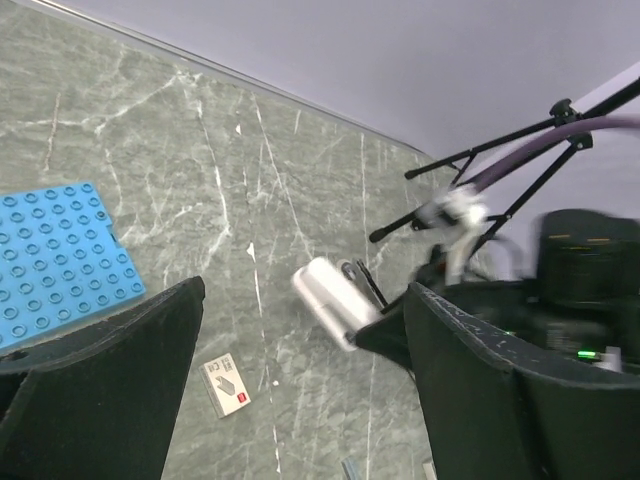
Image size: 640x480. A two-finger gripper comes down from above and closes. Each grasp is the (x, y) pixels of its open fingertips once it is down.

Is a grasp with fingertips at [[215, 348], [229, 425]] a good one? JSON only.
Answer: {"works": true}

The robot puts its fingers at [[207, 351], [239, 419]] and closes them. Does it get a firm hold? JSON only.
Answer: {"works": true}

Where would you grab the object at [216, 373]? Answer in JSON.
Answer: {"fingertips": [[199, 397], [243, 374]]}

